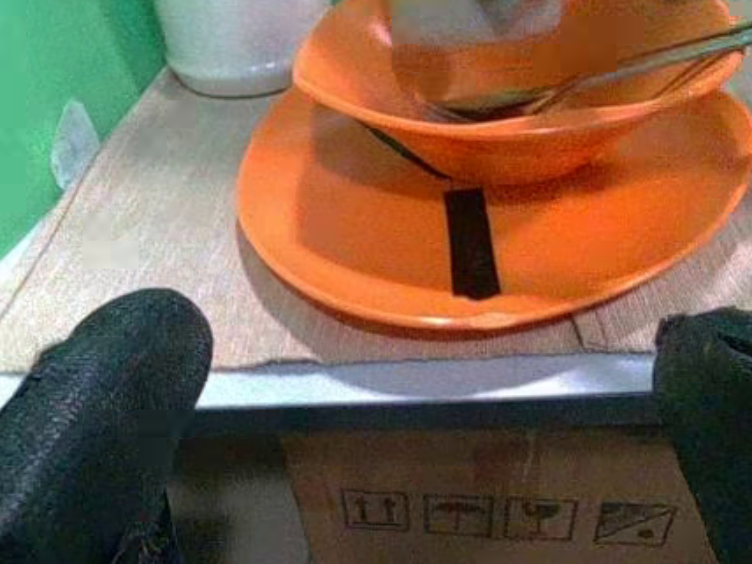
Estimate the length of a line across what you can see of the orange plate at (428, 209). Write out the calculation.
True size ≈ 19.4 cm
Edge pixels: (239, 208), (729, 212)
Apparent size = √((729 - 239)² + (212 - 208)²) = 490 px
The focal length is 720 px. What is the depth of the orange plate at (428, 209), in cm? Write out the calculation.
Depth = focal length · true size / apparent size = 720 · 19.4 / 490 = 28.5 cm
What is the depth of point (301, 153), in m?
0.347
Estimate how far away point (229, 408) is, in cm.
24.4
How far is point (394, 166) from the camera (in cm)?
33.4
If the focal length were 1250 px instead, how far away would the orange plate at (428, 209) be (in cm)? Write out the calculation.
Depth = focal length · true size / apparent size = 1250 · 19.4 / 490 = 49.5 cm
